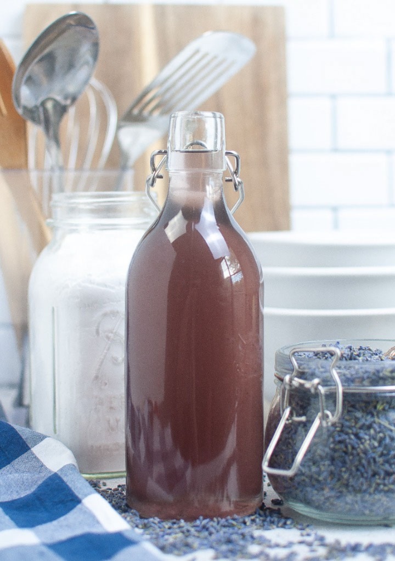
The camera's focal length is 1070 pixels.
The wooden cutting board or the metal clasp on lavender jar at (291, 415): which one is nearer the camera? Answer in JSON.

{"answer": "metal clasp on lavender jar"}

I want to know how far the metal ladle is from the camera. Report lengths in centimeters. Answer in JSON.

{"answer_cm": 74.1}

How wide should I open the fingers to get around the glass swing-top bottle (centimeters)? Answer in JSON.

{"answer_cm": 7.4}

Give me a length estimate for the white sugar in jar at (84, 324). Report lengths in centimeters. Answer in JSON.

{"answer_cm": 17.6}

